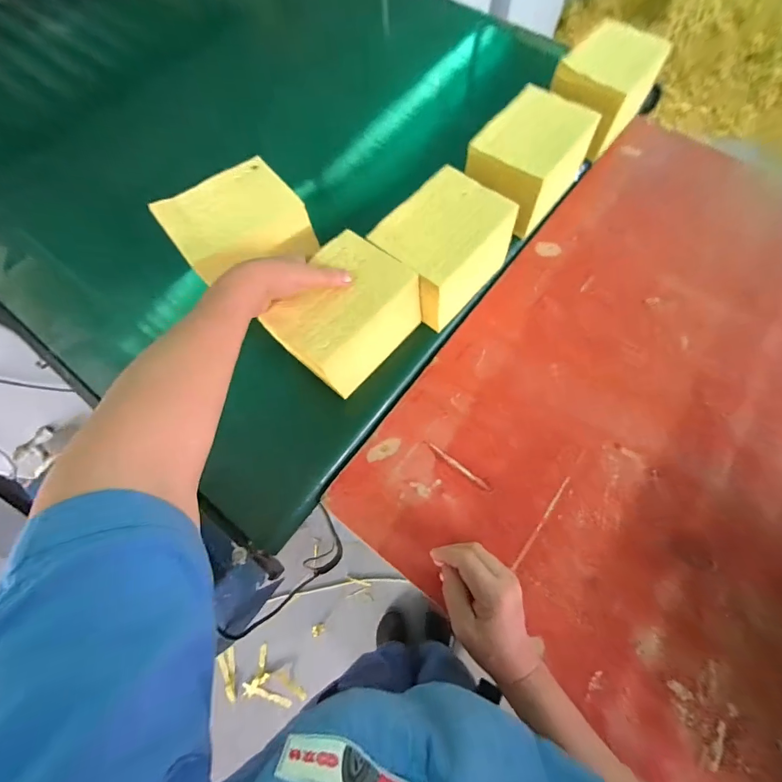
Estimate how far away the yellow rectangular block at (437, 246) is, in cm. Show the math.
Opposite edges: (518, 205), (421, 308)
True span ≈ 19.6 cm
Apparent span = √((518 − 421)² + (308 − 205)²) = 141 px
Focal length ≈ 370 px
Distance from the camera = focal length × true span ÷ apparent span = 370 × 19.6 ÷ 141 = 51.4 cm
